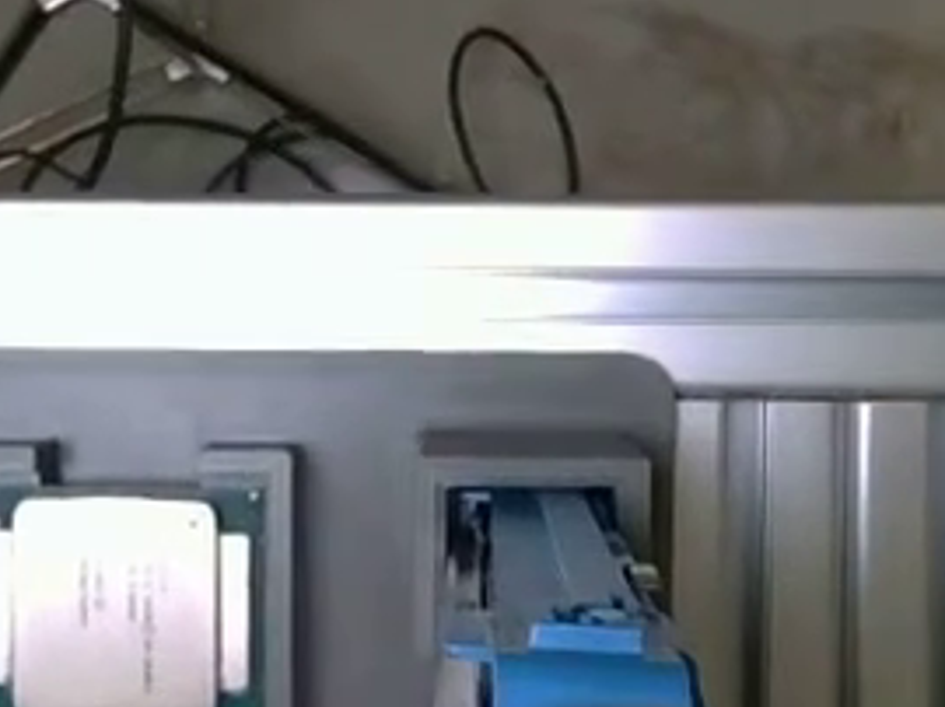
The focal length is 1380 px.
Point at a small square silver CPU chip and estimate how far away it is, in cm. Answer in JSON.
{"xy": [110, 582], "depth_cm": 24.7}
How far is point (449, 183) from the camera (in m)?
1.10
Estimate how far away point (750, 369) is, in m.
0.26
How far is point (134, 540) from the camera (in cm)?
24.7
